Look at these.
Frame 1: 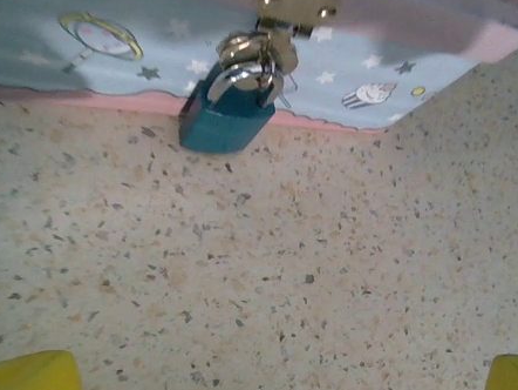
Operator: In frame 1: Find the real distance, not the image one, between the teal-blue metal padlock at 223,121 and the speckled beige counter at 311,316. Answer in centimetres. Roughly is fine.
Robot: Roughly 7 cm in a straight line.
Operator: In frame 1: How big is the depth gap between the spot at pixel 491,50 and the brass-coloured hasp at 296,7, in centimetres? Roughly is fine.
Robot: Estimated 3 cm.
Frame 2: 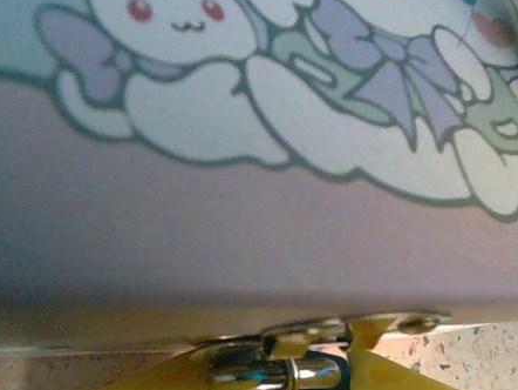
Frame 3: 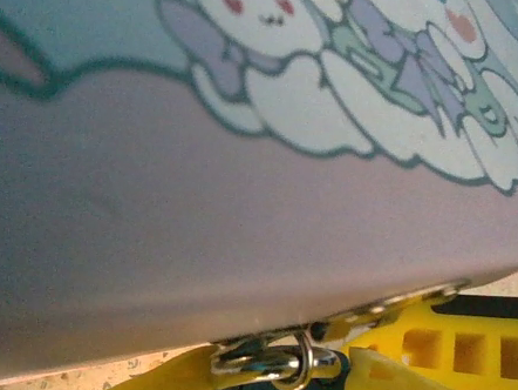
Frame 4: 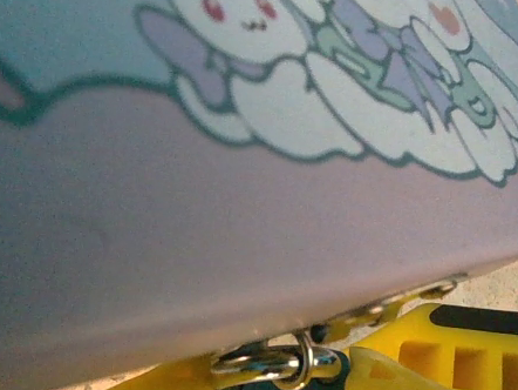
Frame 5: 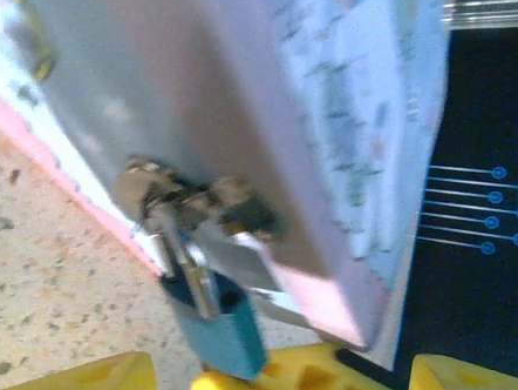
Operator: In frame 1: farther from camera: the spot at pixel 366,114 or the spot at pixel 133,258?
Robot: Probably the spot at pixel 366,114.
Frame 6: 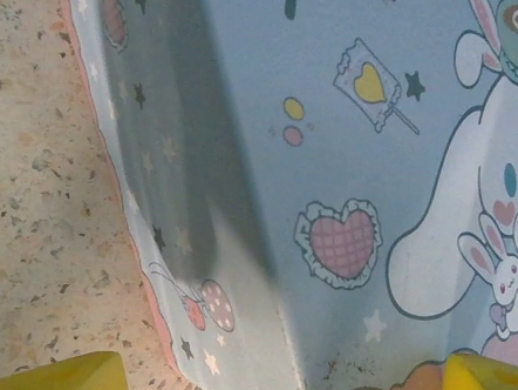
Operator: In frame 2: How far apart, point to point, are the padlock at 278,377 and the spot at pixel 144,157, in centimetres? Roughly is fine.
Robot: Roughly 5 cm in a straight line.
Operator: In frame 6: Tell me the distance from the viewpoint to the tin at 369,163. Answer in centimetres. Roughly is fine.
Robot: Depth: 8 cm.
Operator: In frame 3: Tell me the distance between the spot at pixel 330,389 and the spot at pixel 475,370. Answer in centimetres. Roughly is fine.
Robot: Just about 6 cm.
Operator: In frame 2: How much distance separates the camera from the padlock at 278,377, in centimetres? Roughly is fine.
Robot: Approximately 7 cm.
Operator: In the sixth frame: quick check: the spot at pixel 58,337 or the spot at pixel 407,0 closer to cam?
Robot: The closer one is the spot at pixel 407,0.
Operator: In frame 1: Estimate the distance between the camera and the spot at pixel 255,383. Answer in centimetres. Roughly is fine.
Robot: The depth is 14 cm.
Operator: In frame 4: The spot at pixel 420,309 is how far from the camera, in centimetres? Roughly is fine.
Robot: It's roughly 12 cm from the lens.
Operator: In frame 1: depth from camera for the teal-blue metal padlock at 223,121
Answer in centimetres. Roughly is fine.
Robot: Roughly 14 cm from the viewpoint.
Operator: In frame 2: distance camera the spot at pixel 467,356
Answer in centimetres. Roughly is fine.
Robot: 14 cm from the camera.
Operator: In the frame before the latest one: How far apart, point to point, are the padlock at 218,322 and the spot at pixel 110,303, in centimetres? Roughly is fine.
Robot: It comes to 6 cm.
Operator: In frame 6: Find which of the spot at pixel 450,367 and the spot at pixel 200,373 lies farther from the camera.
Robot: The spot at pixel 200,373 is the farther one.
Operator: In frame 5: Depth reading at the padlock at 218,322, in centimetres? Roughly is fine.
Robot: Close to 10 cm.
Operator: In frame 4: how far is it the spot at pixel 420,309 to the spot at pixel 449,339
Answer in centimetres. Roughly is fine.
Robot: Looks like 1 cm.
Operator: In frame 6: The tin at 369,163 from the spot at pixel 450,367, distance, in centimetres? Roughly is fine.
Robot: Just about 4 cm.
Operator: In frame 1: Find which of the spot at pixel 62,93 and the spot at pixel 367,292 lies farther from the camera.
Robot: I think the spot at pixel 367,292.
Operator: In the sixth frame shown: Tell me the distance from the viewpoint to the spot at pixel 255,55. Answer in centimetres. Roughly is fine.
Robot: 7 cm from the camera.
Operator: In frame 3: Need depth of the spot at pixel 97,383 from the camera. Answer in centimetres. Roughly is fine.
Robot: About 13 cm from the camera.
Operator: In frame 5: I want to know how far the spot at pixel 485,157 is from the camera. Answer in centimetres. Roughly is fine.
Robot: I'd estimate 66 cm.
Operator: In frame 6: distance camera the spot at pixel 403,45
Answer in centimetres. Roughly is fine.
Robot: I'd estimate 9 cm.
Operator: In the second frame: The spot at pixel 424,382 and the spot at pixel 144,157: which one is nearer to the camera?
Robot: The spot at pixel 144,157, it seems.
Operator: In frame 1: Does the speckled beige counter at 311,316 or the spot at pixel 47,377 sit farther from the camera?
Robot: the speckled beige counter at 311,316
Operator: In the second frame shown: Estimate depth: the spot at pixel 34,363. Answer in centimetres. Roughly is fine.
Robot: Close to 9 cm.
